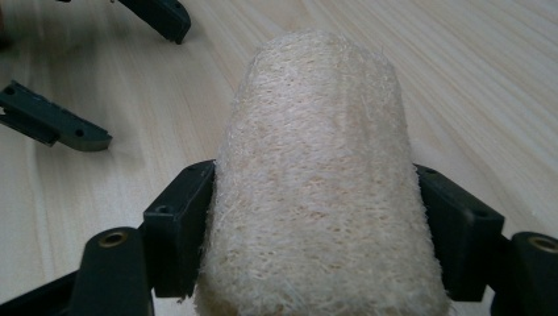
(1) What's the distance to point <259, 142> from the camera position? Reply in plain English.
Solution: Point <259, 142> appears at a camera distance of 6.4 cm.
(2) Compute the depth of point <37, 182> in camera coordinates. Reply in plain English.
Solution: Along the camera's viewing axis, point <37, 182> is 14.3 cm out.
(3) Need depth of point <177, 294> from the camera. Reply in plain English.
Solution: The estimated depth of point <177, 294> from the camera is 6.7 cm.
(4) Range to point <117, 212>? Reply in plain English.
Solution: Point <117, 212> is at a depth of 13.1 cm.
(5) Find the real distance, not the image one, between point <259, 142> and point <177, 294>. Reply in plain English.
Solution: A string stretched from point <259, 142> to point <177, 294> would measure 4.0 cm.
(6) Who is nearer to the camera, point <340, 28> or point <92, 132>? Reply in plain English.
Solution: Between point <92, 132> and point <340, 28>, the nearer to the camera turns out to be point <92, 132>.
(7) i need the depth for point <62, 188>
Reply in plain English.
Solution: Along the camera's viewing axis, point <62, 188> is 14.0 cm out.
